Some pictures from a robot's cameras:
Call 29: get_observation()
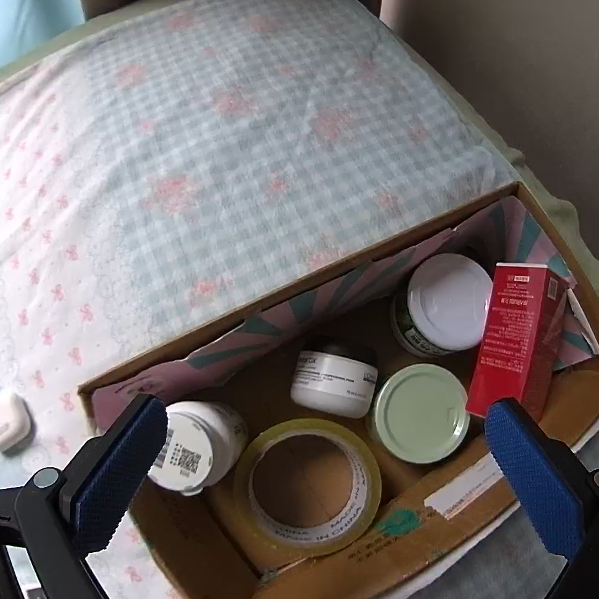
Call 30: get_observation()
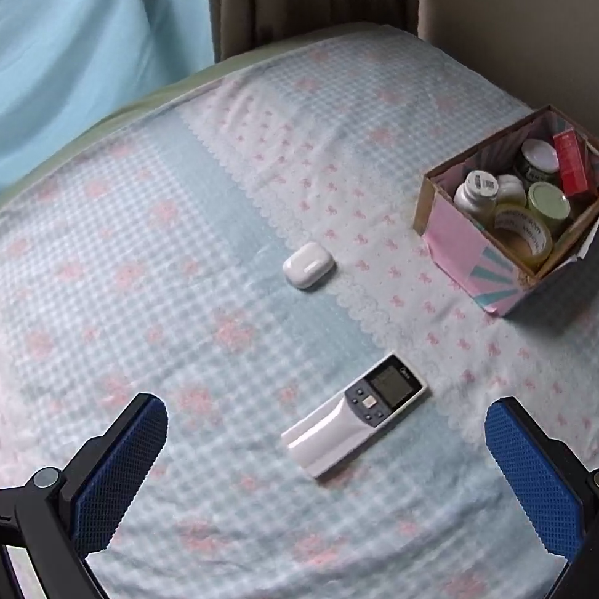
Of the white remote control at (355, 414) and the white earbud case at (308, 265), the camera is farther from the white earbud case.
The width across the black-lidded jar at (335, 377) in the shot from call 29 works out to 5.4 cm.
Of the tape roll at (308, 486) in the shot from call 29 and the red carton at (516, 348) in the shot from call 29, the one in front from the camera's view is the red carton.
